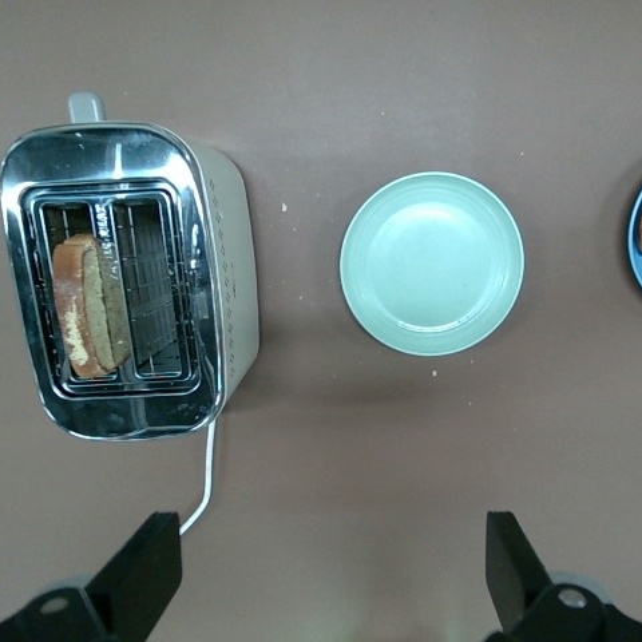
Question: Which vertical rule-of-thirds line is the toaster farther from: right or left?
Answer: Right.

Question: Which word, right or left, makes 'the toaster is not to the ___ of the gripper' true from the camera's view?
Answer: Right.

